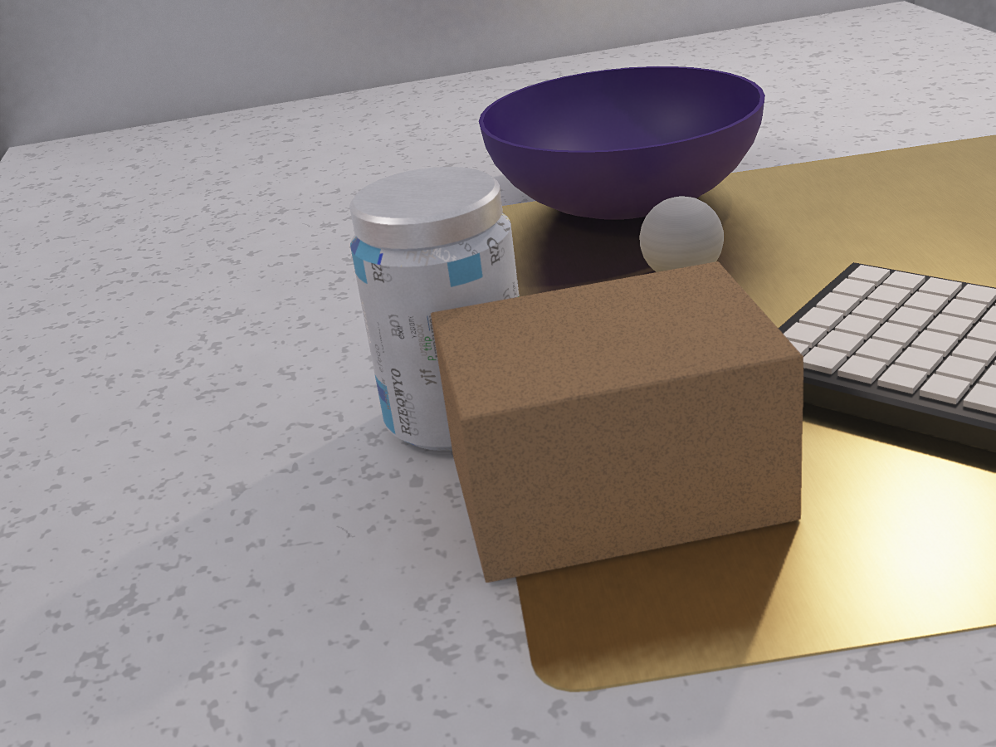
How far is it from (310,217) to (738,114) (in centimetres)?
31.3

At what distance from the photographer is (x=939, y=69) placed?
0.981 meters

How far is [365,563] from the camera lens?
0.471m

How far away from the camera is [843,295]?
23.46 inches

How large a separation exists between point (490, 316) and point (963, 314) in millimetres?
242

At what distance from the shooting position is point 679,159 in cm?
69.3

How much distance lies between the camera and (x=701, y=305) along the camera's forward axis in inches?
18.46

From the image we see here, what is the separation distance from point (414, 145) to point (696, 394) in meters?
0.591

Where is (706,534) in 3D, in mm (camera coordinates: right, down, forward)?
(83, 64, 456)

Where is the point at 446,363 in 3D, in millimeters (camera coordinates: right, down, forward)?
(-20, -4, 450)

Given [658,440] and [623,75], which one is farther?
[623,75]

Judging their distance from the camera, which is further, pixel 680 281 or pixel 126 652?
pixel 680 281

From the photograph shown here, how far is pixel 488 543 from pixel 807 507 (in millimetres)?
133

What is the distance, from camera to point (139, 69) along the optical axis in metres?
1.096

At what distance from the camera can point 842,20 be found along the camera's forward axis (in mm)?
1166

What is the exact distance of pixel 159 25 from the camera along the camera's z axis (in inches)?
42.57

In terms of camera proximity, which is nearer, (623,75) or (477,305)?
(477,305)
